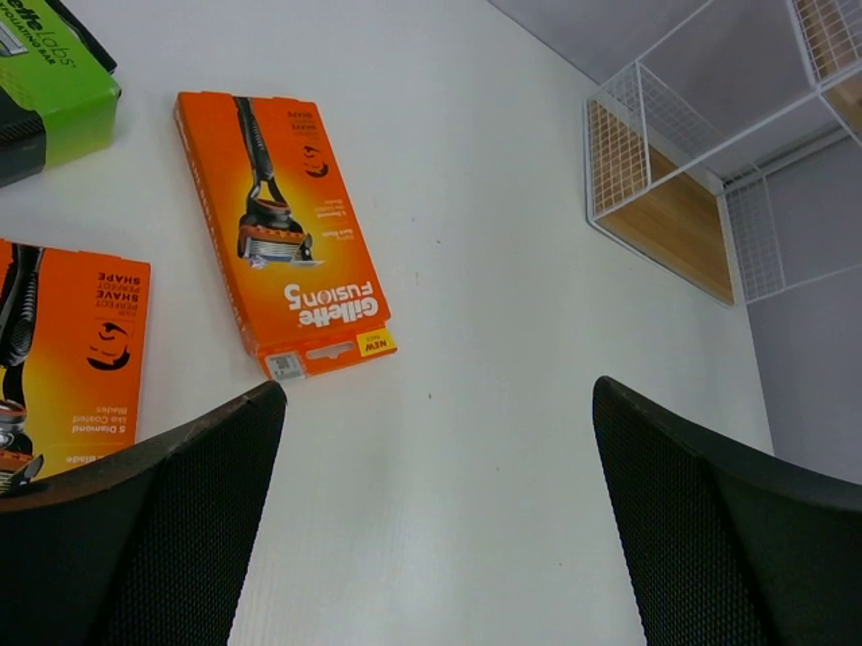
Does the box near (58, 88) fall inside the right half of the frame?
No

Sideways bump of the orange pack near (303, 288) with the gripper: leading edge is left or right, camera view?
Left

If the hand sits mid-frame, which side of it, left or right, has less room to spare because of the box near (58, 88)?
Left

